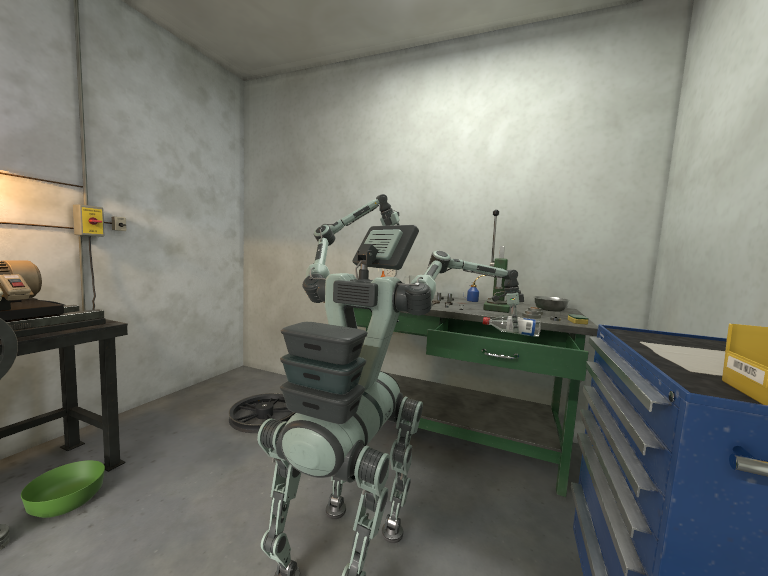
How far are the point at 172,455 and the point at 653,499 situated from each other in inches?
84.87

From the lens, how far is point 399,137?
2422 millimetres

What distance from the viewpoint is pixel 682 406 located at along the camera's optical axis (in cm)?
59.4

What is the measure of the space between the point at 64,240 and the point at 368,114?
214.9 cm

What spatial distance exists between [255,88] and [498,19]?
2080mm

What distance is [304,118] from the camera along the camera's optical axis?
2.722 metres

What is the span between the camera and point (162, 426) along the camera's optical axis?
2.085 m

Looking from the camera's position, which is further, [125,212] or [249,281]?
[249,281]

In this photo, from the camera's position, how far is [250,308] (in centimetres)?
312.6

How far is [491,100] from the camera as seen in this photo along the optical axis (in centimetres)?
216.0

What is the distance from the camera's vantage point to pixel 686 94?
172.2 centimetres

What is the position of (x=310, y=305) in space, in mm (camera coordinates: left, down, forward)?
(657, 156, 2855)

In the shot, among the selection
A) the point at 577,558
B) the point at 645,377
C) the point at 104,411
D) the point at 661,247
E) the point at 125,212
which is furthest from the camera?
the point at 125,212

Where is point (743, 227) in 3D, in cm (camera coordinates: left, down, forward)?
(-133.9, -22.5, 119.0)

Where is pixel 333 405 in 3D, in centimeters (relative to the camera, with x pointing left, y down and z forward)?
(14.5, 33.7, 91.6)

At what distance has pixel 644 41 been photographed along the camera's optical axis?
1.831 meters

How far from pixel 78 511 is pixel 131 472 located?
0.256m

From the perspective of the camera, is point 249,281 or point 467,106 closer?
point 467,106

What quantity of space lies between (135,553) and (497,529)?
147.5cm

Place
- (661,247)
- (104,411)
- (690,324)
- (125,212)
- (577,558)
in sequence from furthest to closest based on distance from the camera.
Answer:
(125,212)
(661,247)
(104,411)
(690,324)
(577,558)

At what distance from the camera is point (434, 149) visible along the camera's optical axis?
2.330 metres

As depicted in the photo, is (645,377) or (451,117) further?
(451,117)

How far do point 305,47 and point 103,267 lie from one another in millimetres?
2098
